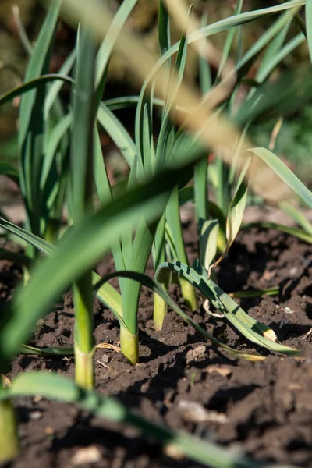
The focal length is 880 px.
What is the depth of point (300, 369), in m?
0.834
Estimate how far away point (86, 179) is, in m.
0.755
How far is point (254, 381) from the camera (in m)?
0.840
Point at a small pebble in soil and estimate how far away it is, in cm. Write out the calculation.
Position in the image: (86, 455)
Opposite edges: (71, 461), (100, 452)
Size in pixels = √((100 - 71)² + (461 - 452)²) = 30 px
True size ≈ 2.5 cm
Distance = focal length × true size / size in pixels = 880 × 2.5 / 30 = 73.3 cm
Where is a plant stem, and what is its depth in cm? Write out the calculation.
Position in the image: (84, 332)
Opposite edges: (84, 274), (86, 388)
Size in pixels = √((86 - 84)² + (388 - 274)²) = 114 px
True size ≈ 10.8 cm
Distance = focal length × true size / size in pixels = 880 × 10.8 / 114 = 83.4 cm
